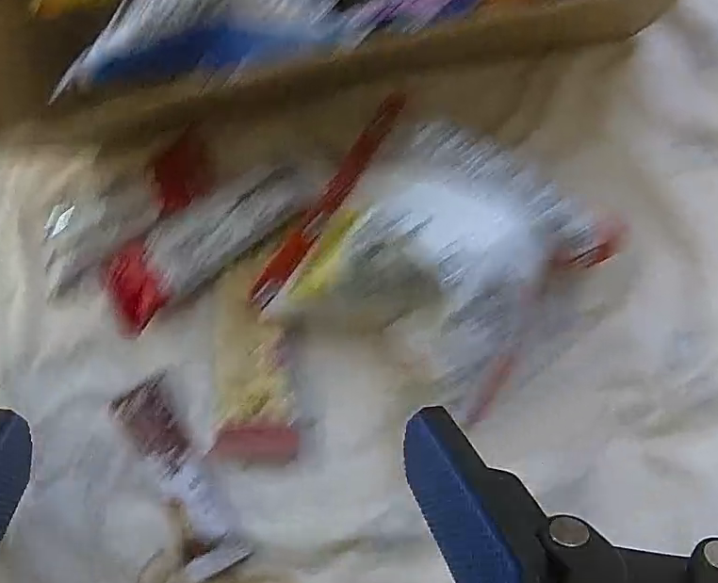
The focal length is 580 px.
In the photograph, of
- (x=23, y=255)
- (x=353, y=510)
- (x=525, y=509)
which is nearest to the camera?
(x=525, y=509)

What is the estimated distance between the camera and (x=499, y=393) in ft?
0.65

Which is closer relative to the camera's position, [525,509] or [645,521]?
[525,509]

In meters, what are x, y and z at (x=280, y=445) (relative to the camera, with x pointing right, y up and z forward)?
(-0.027, -0.057, 0.208)

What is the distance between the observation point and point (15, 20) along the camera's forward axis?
222 mm

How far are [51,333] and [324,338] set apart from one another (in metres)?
0.14

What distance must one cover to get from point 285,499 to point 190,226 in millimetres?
116

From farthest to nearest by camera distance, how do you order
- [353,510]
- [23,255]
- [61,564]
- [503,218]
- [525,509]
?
[23,255], [61,564], [353,510], [503,218], [525,509]

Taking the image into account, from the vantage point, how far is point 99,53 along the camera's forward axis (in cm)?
17.7

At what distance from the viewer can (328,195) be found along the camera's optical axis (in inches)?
8.64

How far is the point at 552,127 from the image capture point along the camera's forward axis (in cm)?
21.7

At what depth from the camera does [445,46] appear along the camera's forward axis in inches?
6.98

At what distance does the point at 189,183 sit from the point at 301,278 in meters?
0.08

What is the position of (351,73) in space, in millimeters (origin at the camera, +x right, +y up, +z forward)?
(0, 79, 203)

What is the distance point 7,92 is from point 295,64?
148 millimetres

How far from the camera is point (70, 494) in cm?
23.1

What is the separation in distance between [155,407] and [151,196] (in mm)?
95

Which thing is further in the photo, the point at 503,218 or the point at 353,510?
the point at 353,510

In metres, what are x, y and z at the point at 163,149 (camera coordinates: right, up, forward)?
(-0.091, 0.068, 0.258)

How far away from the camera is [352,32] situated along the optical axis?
0.19 m

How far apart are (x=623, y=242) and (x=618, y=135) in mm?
44

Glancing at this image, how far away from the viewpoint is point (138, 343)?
242mm

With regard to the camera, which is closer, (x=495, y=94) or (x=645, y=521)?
(x=645, y=521)
